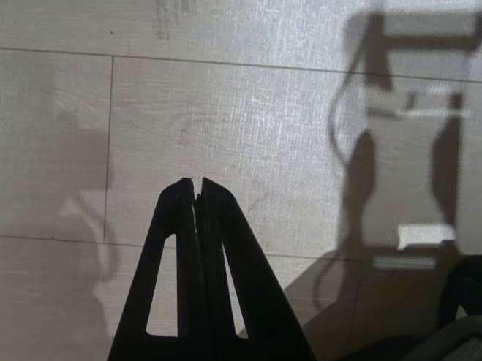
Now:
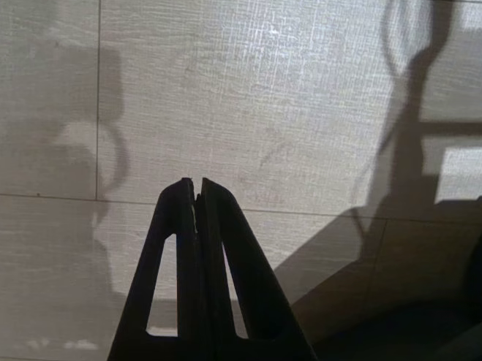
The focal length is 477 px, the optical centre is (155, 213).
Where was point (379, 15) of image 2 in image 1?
[340, 87]
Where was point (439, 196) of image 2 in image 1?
[406, 240]
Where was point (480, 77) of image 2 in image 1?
[428, 138]
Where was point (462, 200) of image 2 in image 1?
[427, 243]
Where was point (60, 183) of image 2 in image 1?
[72, 227]
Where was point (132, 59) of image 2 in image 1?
[137, 122]
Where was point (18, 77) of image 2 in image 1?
[41, 135]
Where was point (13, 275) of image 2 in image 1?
[25, 313]
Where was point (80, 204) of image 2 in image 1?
[89, 246]
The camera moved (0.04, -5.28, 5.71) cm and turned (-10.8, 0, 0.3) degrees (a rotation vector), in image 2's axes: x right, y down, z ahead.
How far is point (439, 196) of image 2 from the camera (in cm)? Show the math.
In image 1: (406, 240)
Lens distortion: small
Corrected for the turn = (406, 240) rotated by (10.8, 0, -0.3) degrees = (408, 148)
Disparity in y = 148 - 196 = -48 px
Pixels from centre = 148 - 213 = -65 px
Depth = (focal length · move down - pixels from centre · move ahead) / disparity = (477 · (-5.28) - (-65) · 5.71) / (-48) = (-2518.56 - (-371.15)) / (-48) = -2147.41 / (-48) = 44.7 cm
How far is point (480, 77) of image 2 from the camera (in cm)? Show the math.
In image 1: (428, 138)
Lens distortion: small
Corrected for the turn = (428, 138) rotated by (10.8, 0, -0.3) degrees = (441, 40)
Disparity in x = 441 - 480 = -39 px
Pixels from centre = 441 - 155 = 286 px
Depth = (focal length · move right - pixels from centre · move ahead) / disparity = (477 · 0.04 - 286 · 5.71) / (-39) = (19.08 - 1633.06) / (-39) = -1613.98 / (-39) = 41.4 cm
